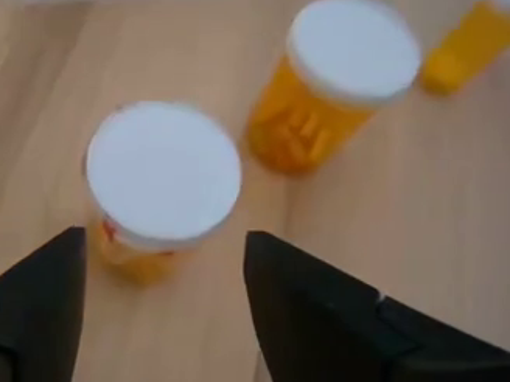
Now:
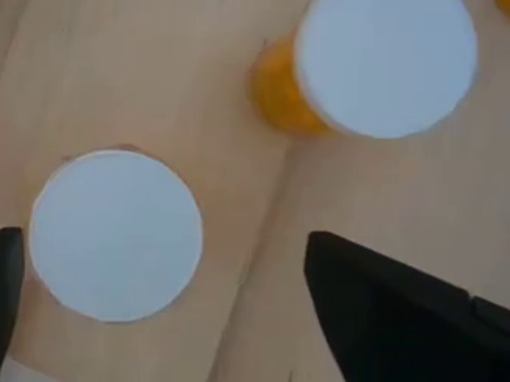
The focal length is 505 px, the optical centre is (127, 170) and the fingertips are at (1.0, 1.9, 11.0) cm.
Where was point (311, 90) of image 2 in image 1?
[309, 68]
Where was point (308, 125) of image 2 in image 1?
[299, 161]
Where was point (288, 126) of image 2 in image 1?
[283, 166]
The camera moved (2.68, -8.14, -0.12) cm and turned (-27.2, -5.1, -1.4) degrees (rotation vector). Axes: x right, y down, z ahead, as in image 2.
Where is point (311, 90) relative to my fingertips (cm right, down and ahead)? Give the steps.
Same point in image 1: (309, 68)
Lens distortion: small
Without the rotation = (309, 68) rotated by (27.2, 5.1, 1.4) degrees = (425, -239)
Parallax in y = -239 − 90 = -329 px
Pixels from centre = -239 − 170 = -409 px
Depth = (focal length × move down − pixels from centre × move ahead) ÷ parallax = (505 × (-8.14) − (-409) × (-0.12)) ÷ (-329) = (-4110.7 − 49.08) ÷ (-329) = -4159.78 ÷ (-329) = 12.6 cm
Right of the camera = (x − centre x) × depth ÷ focal length = (311 − 127) × 12.6 ÷ 505 = 4.6 cm
Down from the camera = (y − centre y) × depth ÷ focal length = (90 − 170) × 12.6 ÷ 505 = -2.0 cm
From the fingertips = (right, down, depth) − fingertips = (4.6, -2.0, 12.6) − (1.0, 1.9, 11.0) = (3.6, -3.9, 1.6) cm
Would the fingertips close on that exact spot? no
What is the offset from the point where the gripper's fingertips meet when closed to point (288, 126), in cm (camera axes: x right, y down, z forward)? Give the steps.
Same point in image 1: (283, 166)
Lens distortion: small
Without the rotation = (283, 166) rotated by (27.2, 5.1, 1.4) degrees = (362, -94)
Parallax in y = -94 − 126 = -220 px
Pixels from centre = -94 − 170 = -264 px
Depth = (focal length × move down − pixels from centre × move ahead) ÷ parallax = (505 × (-8.14) − (-264) × (-0.12)) ÷ (-220) = (-4110.7 − 31.68) ÷ (-220) = -4142.38 ÷ (-220) = 18.8 cm
Right of the camera = (x − centre x) × depth ÷ focal length = (288 − 127) × 18.8 ÷ 505 = 6.0 cm
Down from the camera = (y − centre y) × depth ÷ focal length = (126 − 170) × 18.8 ÷ 505 = -1.6 cm
From the fingertips = (right, down, depth) − fingertips = (6.0, -1.6, 18.8) − (1.0, 1.9, 11.0) = (5.0, -3.5, 7.8) cm
Would the fingertips close on that exact spot? no
